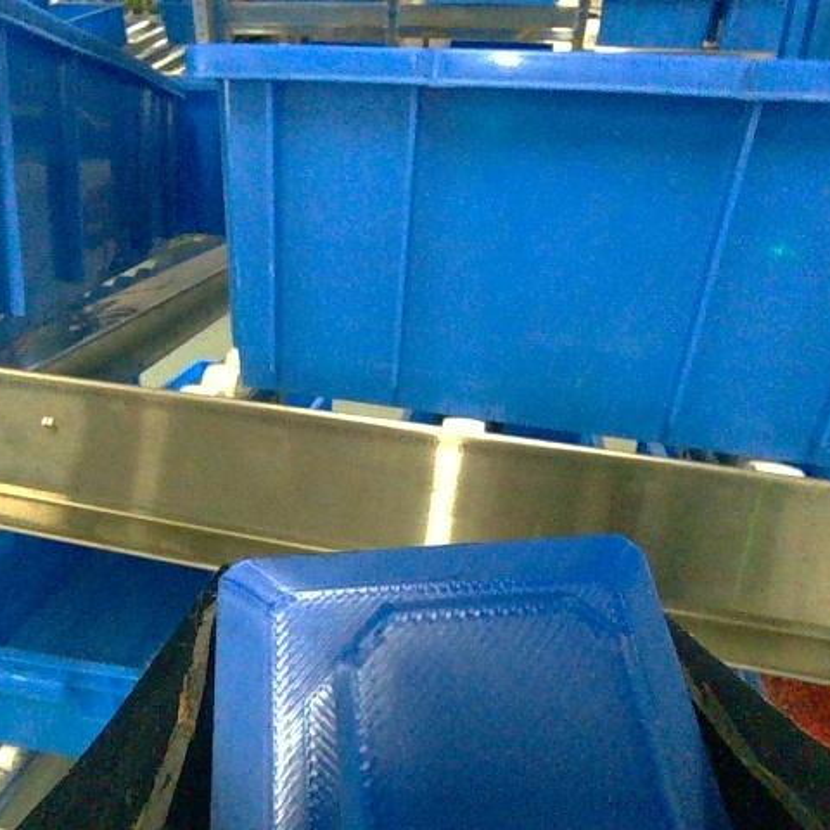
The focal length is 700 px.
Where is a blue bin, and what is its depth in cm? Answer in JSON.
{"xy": [630, 246], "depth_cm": 31.0}
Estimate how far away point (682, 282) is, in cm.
31.2
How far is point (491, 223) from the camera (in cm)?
31.9
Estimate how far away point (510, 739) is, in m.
0.063
